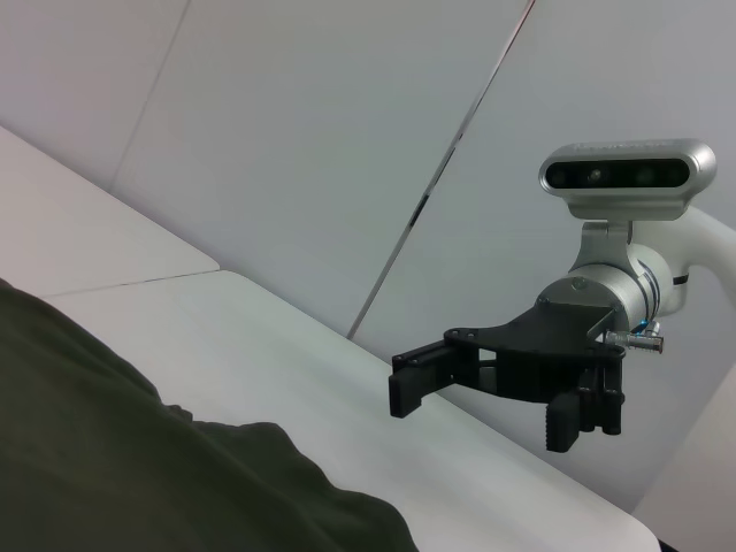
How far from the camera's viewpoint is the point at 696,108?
68.5 centimetres

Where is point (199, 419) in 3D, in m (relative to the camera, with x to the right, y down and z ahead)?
(-0.113, 0.099, 0.495)

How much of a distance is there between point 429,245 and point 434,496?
0.974 ft

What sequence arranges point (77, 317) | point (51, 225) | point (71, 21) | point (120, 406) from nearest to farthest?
point (120, 406), point (77, 317), point (51, 225), point (71, 21)

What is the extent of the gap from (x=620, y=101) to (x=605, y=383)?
0.448m

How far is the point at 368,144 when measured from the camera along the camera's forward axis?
77.3cm

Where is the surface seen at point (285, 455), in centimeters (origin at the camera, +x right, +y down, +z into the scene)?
(-5.2, 12.3, 48.9)

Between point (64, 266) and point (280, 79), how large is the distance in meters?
0.323

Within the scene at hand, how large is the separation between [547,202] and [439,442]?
0.271 meters

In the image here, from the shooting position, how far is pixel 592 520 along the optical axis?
673 millimetres

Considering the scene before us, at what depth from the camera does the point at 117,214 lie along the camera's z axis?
808mm

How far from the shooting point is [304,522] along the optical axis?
1.343ft

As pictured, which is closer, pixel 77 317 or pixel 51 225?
pixel 77 317

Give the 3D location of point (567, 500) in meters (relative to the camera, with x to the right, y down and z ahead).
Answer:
(0.202, 0.216, 0.688)

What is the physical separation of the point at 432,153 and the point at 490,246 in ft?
0.387

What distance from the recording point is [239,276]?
2.700 feet

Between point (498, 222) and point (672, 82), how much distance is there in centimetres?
21.2

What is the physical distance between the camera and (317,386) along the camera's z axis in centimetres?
64.3

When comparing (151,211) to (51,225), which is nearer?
(51,225)

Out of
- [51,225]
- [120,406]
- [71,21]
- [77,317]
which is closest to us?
[120,406]

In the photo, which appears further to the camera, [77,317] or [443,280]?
[443,280]

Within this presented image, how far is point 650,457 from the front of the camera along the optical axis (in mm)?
735

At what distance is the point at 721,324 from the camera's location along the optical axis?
0.701 meters
